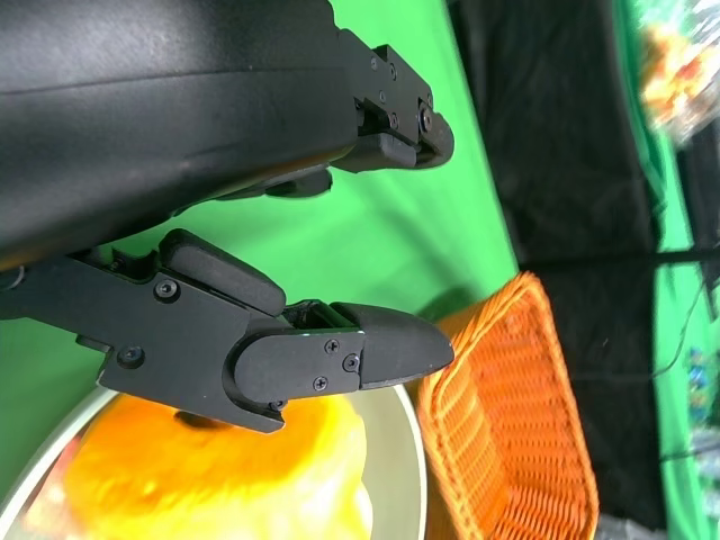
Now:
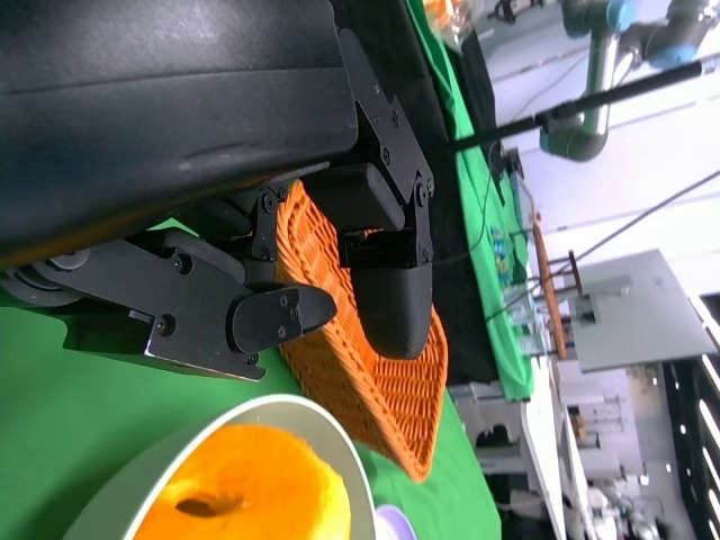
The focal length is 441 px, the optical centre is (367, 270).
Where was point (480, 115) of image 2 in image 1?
[702, 213]
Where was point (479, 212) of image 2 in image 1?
[678, 333]
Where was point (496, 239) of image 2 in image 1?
[696, 363]
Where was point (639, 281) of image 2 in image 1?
out of view
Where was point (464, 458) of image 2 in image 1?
out of view
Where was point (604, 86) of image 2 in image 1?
out of view
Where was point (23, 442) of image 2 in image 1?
out of view
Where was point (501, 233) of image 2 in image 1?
[704, 355]
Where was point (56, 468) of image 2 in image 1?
out of view
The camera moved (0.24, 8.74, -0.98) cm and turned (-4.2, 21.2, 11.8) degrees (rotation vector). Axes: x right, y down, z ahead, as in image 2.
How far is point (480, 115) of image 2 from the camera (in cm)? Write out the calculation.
Same point in image 1: (702, 213)
Lens distortion: small
With the camera's turn undone = (702, 213) rotated by (4.2, -21.2, -11.8) degrees = (480, 150)
Disparity in y = 150 - 115 = 35 px
Pixels from centre = 150 - 270 = -120 px
Depth = (focal length * move down - pixels from centre * move ahead) / disparity = (441 * 8.74 - (-120) * (-0.98)) / 35 = (3854.34 - 117.6) / 35 = 3736.74 / 35 = 106.8 cm
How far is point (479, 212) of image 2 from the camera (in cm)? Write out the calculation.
Same point in image 1: (678, 333)
Lens distortion: small
With the camera's turn undone = (678, 333) rotated by (4.2, -21.2, -11.8) degrees = (479, 254)
Disparity in y = 254 - 212 = 42 px
Pixels from centre = 254 - 270 = -16 px
Depth = (focal length * move down - pixels from centre * move ahead) / disparity = (441 * 8.74 - (-16) * (-0.98)) / 42 = (3854.34 - 15.68) / 42 = 3838.66 / 42 = 91.4 cm
